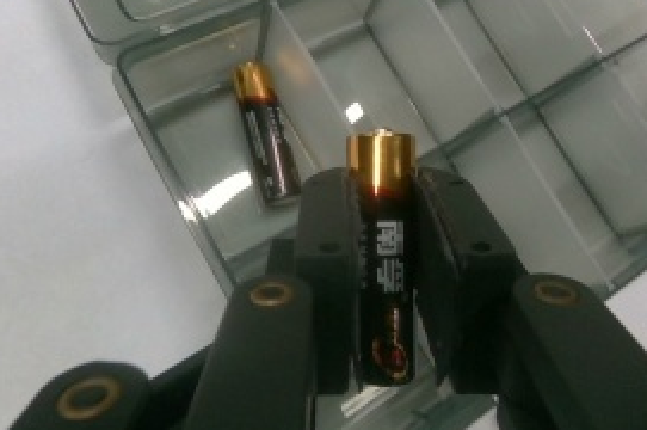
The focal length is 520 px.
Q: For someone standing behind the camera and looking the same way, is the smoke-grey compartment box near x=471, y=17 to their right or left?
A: Right
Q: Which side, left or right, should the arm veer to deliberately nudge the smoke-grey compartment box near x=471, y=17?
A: Right
